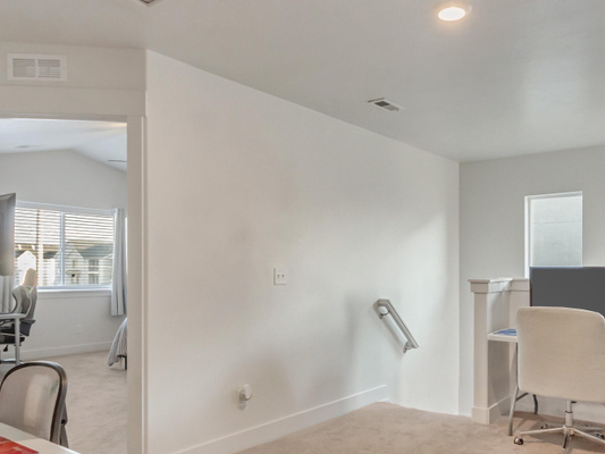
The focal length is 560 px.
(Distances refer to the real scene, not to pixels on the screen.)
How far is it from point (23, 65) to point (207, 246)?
1320 mm

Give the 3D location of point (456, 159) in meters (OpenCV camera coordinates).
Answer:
(1.62, -0.69, 5.78)

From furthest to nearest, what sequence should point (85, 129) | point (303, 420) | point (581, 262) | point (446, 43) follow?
1. point (85, 129)
2. point (581, 262)
3. point (303, 420)
4. point (446, 43)

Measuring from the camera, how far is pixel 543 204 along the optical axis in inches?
213

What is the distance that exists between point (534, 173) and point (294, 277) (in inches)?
114

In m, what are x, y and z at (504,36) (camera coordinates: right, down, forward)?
(1.01, -0.94, 2.80)

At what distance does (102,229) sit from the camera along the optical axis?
29.4 ft

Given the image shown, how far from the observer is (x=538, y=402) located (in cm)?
415

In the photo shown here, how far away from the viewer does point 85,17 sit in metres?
2.81

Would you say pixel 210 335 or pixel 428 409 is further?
pixel 428 409

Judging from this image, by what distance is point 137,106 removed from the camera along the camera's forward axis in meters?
3.15

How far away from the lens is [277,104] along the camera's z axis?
12.9ft

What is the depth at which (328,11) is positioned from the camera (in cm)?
263

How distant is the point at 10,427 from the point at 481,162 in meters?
5.09

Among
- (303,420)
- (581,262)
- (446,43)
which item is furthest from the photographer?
(581,262)

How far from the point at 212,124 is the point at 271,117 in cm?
53

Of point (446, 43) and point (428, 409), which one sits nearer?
point (446, 43)

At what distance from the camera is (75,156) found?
28.2 feet

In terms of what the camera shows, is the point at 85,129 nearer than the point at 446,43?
No

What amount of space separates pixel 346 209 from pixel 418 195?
116 cm

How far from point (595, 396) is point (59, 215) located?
7567 millimetres

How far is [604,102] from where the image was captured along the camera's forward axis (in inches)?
149

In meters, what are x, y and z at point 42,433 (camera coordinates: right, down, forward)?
(-0.78, 0.62, 1.73)
